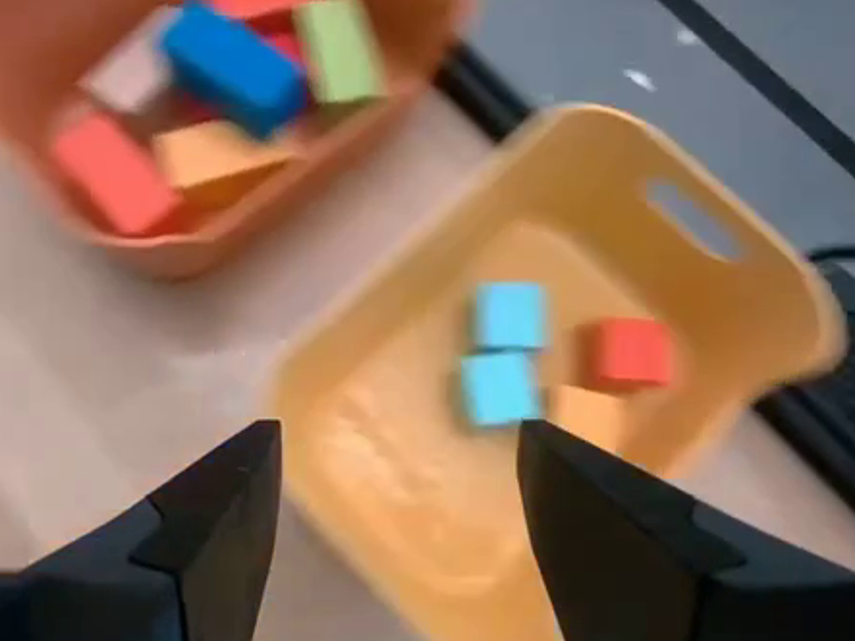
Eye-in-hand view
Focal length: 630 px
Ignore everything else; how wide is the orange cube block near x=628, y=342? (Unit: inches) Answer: 1.5
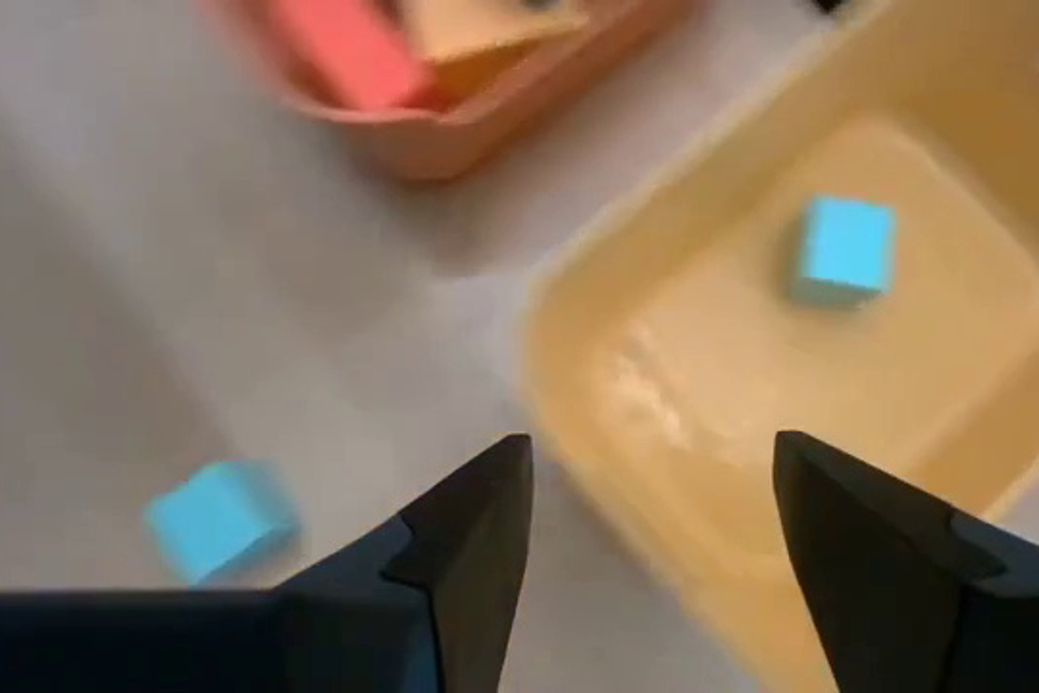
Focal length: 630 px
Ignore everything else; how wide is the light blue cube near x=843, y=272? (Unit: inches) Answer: 1.2
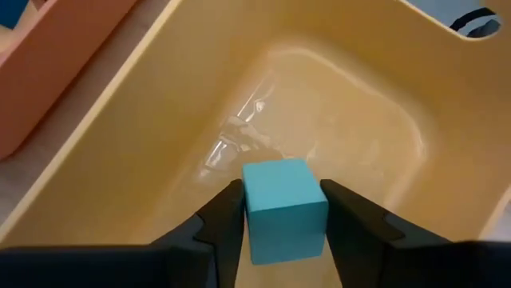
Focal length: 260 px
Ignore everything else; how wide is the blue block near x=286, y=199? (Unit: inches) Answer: 1.1
